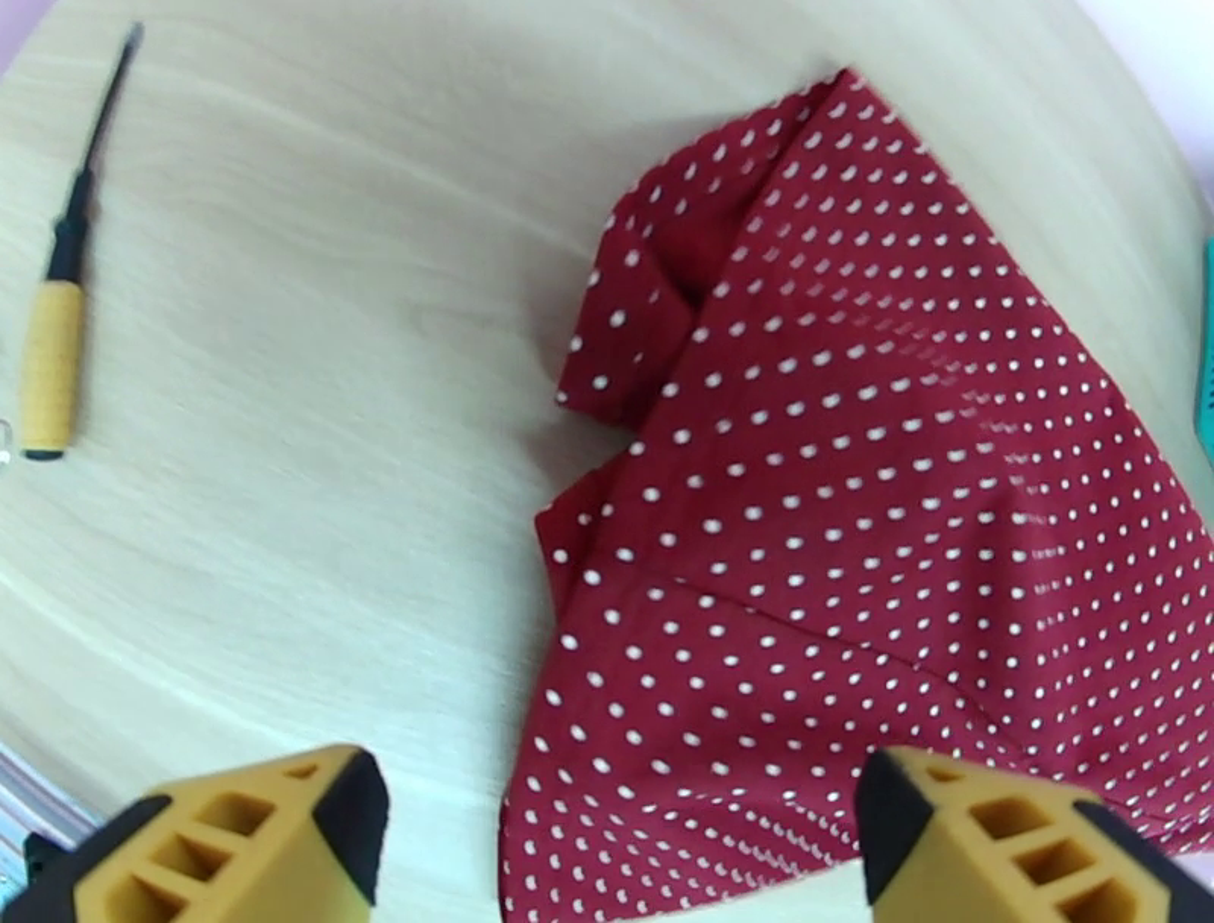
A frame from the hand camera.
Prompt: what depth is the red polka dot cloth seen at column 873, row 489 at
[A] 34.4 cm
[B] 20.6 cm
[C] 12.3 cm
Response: [B] 20.6 cm

